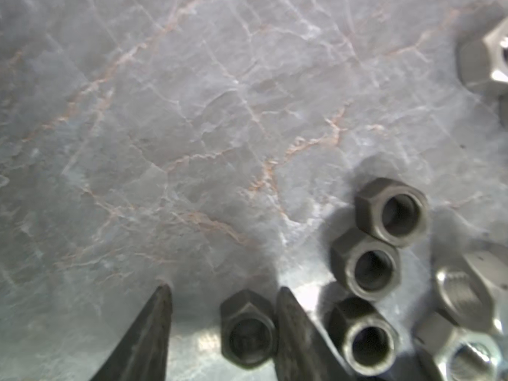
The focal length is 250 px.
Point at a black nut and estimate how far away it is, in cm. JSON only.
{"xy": [364, 259], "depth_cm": 9.6}
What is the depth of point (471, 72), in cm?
9.2
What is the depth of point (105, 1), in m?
0.091
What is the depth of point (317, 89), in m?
0.094
